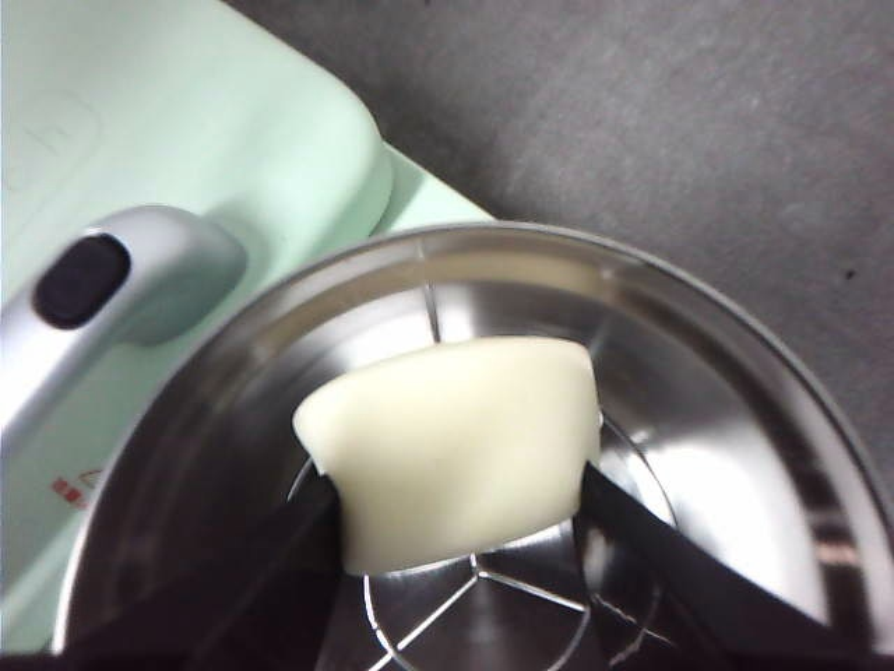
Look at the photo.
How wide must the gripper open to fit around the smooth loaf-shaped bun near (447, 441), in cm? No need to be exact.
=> 5 cm
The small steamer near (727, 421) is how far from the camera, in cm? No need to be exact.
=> 12 cm
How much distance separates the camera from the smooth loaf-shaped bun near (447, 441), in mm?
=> 108 mm
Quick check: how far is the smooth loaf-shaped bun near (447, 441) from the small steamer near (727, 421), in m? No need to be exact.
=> 0.06 m
